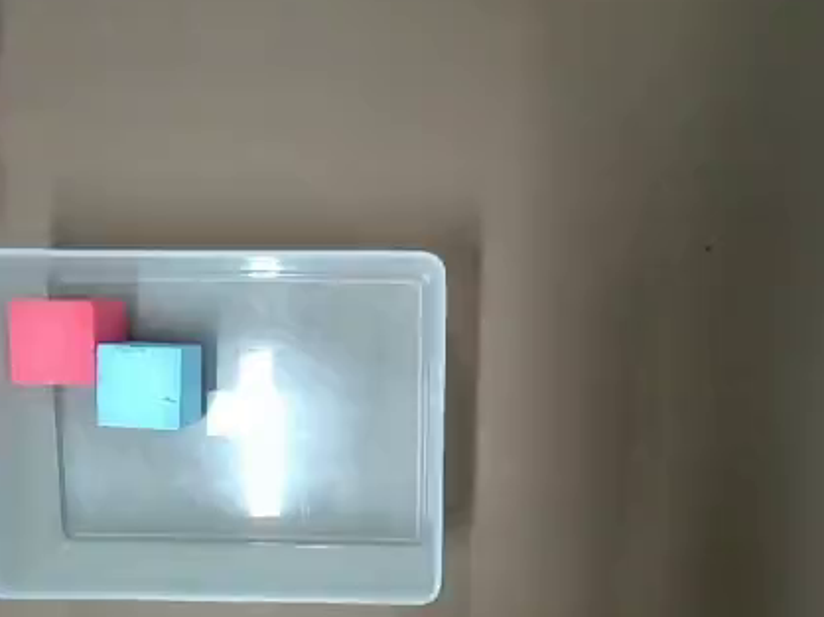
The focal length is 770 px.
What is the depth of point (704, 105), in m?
0.579
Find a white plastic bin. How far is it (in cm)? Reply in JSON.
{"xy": [310, 495], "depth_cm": 62.1}
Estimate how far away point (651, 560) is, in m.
0.632
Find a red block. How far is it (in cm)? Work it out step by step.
Location: (56, 334)
Endpoints: (68, 300), (68, 385)
Span in the image = 385 - 300 = 85 px
True span ≈ 6.0 cm
Distance from the camera = focal length × true span / span in the image = 770 × 6.0 / 85 = 54.4 cm
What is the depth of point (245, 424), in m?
0.614
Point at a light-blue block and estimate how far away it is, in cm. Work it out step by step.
Location: (148, 381)
Endpoints: (97, 386), (202, 386)
Span in the image = 202 - 97 = 105 px
True span ≈ 7.3 cm
Distance from the camera = focal length × true span / span in the image = 770 × 7.3 / 105 = 53.5 cm
